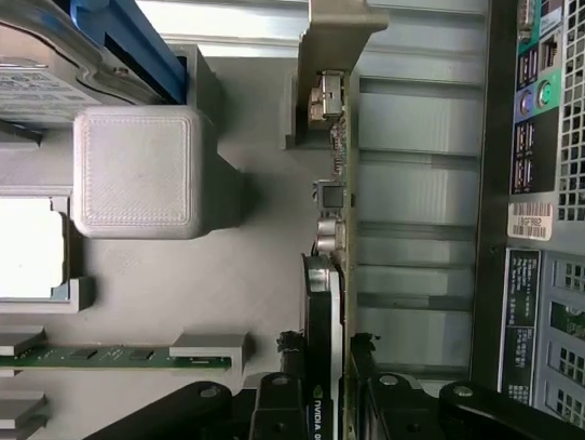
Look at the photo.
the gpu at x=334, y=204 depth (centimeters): 15
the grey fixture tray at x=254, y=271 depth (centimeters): 23
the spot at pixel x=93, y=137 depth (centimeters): 9
